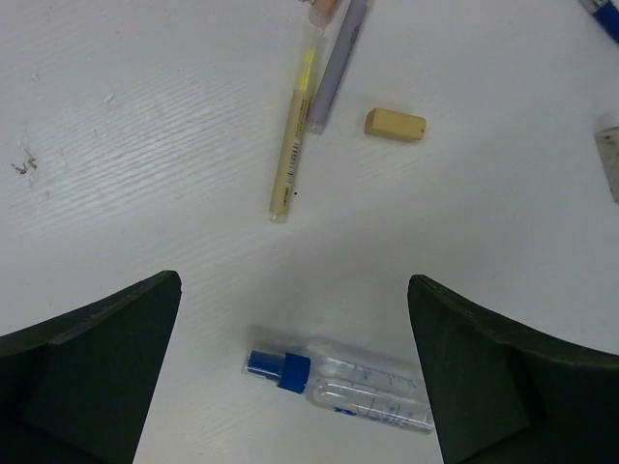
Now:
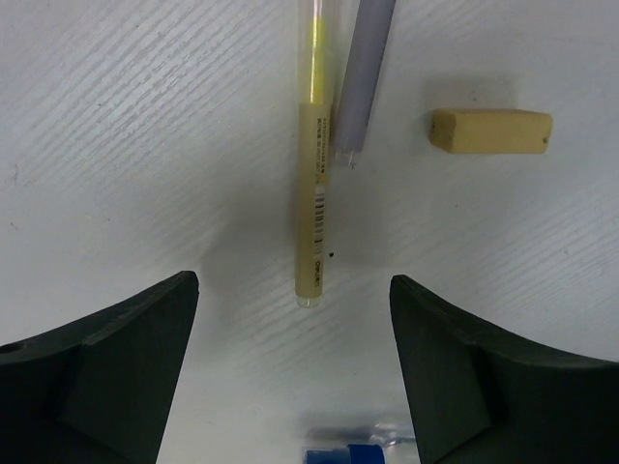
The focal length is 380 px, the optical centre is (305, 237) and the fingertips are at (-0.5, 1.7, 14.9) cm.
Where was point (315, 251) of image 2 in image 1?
[287, 179]
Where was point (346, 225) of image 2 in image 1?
[309, 172]
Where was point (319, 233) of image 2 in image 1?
[292, 169]
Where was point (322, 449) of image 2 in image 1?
[264, 351]
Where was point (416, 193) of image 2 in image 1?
[353, 161]
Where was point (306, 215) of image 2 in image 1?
[285, 153]
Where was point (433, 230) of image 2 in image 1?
[362, 187]
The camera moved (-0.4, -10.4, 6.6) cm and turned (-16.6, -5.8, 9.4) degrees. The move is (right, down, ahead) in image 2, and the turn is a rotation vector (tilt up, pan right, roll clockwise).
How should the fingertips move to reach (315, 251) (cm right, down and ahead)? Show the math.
Same point in image 1: (287, 179)
Lens distortion: small
Without the rotation = (287, 179) rotated by (16.6, 5.8, -9.4) degrees = (306, 59)
Disparity in y = 59 - 251 = -192 px
Pixels from centre = 59 - 237 = -178 px
Depth = (focal length · move down - pixels from centre · move ahead) / disparity = (380 · (-10.4) - (-178) · 6.6) / (-192) = (-3952 - (-1174.8)) / (-192) = -2777.2 / (-192) = 14.5 cm
Right of the camera = (x - centre x) · depth / focal length = (315 - 305) · 14.5 / 380 = 0.4 cm
Down from the camera = (y - centre y) · depth / focal length = (251 - 237) · 14.5 / 380 = 0.5 cm
Offset = (right, down, depth) - fingertips = (0.4, 0.5, 14.5) - (-0.5, 1.7, 14.9) = (0.9, -1.2, -0.4) cm
If I closed now, would that point be between the fingertips? maybe
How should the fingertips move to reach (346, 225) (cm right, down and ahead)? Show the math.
Same point in image 1: (309, 172)
Lens distortion: small
Without the rotation = (309, 172) rotated by (16.6, 5.8, -9.4) degrees = (329, 46)
Disparity in y = 46 - 225 = -179 px
Pixels from centre = 46 - 237 = -191 px
Depth = (focal length · move down - pixels from centre · move ahead) / disparity = (380 · (-10.4) - (-191) · 6.6) / (-179) = (-3952 - (-1260.6)) / (-179) = -2691.4 / (-179) = 15.0 cm
Right of the camera = (x - centre x) · depth / focal length = (346 - 305) · 15.0 / 380 = 1.6 cm
Down from the camera = (y - centre y) · depth / focal length = (225 - 237) · 15.0 / 380 = -0.5 cm
Offset = (right, down, depth) - fingertips = (1.6, -0.5, 15.0) - (-0.5, 1.7, 14.9) = (2.1, -2.2, 0.1) cm
If I closed now, would that point be between the fingertips? no
